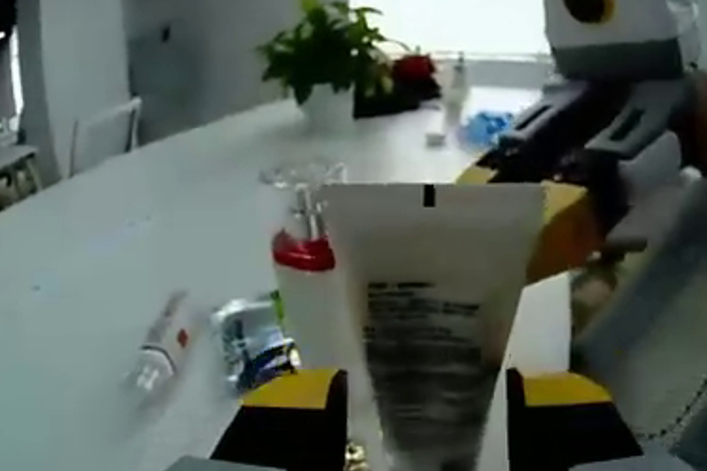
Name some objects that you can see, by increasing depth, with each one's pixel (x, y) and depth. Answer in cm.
- clear bottle: [313, 292]; 19.8 cm
- blue plastic object: [483, 129]; 83.1 cm
- clear bottle: [455, 93]; 116.1 cm
- red flower: [417, 66]; 143.0 cm

